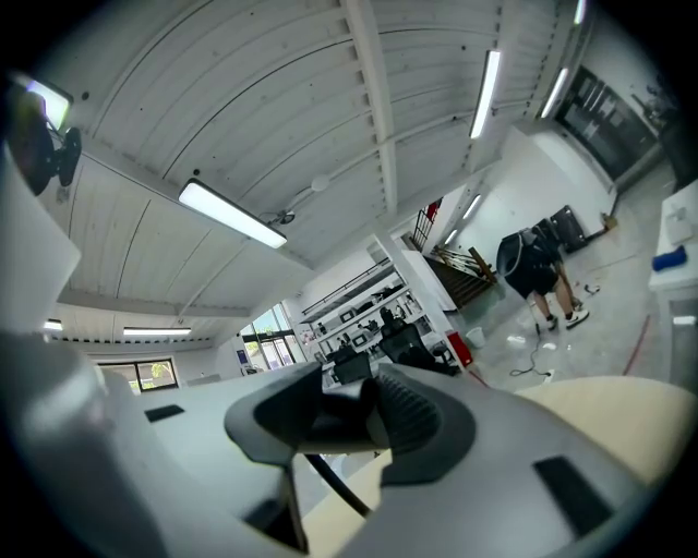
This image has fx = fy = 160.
Based on this photo, what's the distance between the point at (326,233) and the point at (329,286)?
A) 5.41m
B) 17.01m
C) 30.17m
D) 9.59m
Answer: A) 5.41m
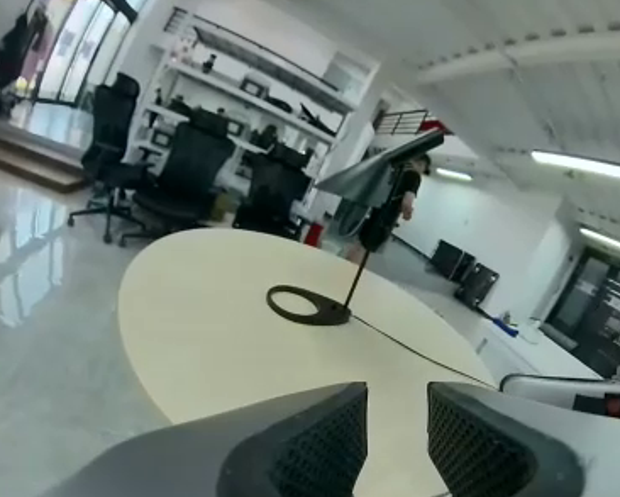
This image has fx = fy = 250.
Based on this photo, what's the distance between the point at (261,302) and the lamp at pixel (368,175)?
A) 0.34m
B) 0.16m
C) 0.73m
Answer: A) 0.34m
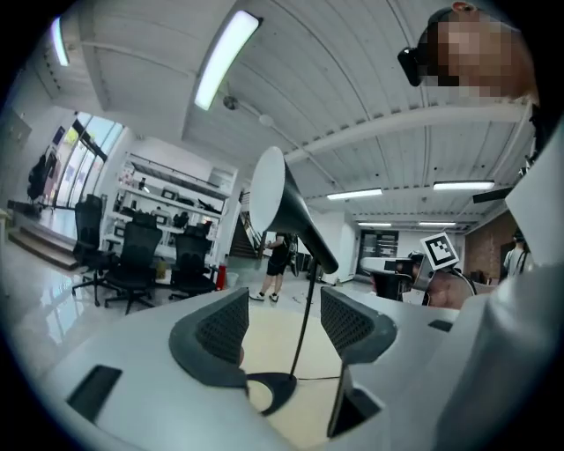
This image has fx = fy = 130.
Based on this photo, what's the distance between the point at (172,136) and the point at (283,264)?
A) 1.91m
B) 3.24m
Answer: B) 3.24m
